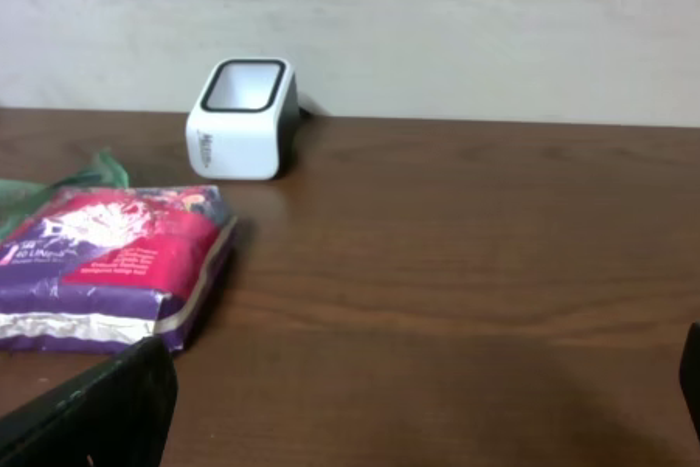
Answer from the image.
Which direction in the image, down or up, should the teal packet be moved toward the red-and-purple package?
Answer:
down
To come in line with the gripper, should the teal packet be moved right or left in this photo?
Answer:
right
Is my hand over to the right of the red-and-purple package? (Y/N)
Answer:
Y
